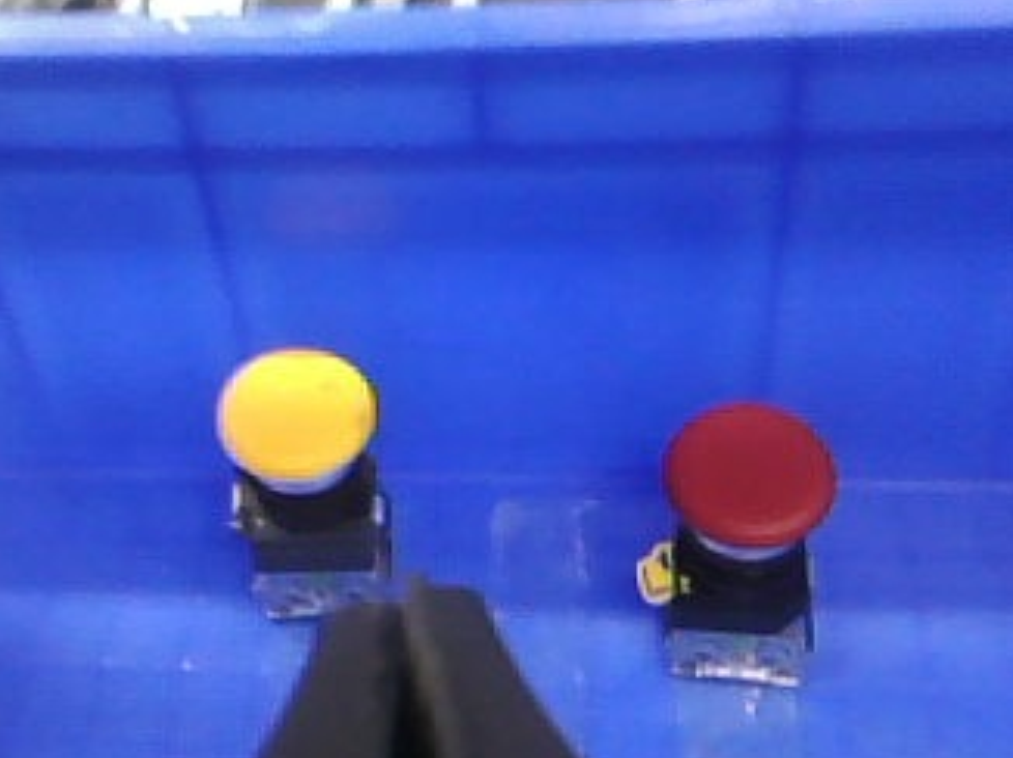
(1) What width must the gripper clear to close on the red button at (747, 470)? No need to be exact.
Solution: 36 millimetres or so.
(2) How much is the width of the yellow button at (299, 408)? No need to be exact.
Solution: 37 millimetres wide.
(3) Tell me the distance from the viewpoint to the red button at (747, 470). No need to be exact.
Solution: Roughly 333 millimetres.
